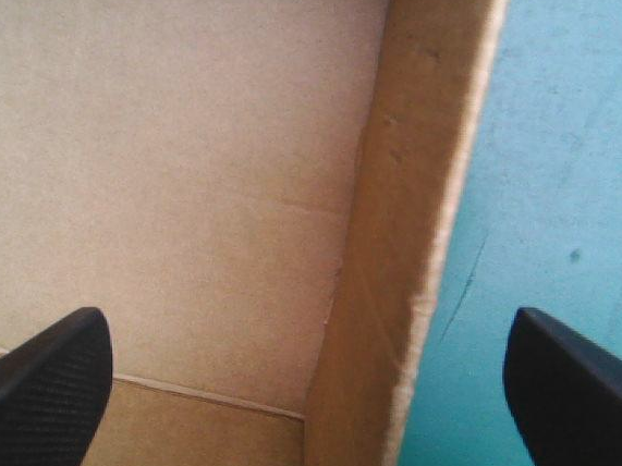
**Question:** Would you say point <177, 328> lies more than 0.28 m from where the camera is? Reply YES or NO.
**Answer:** NO

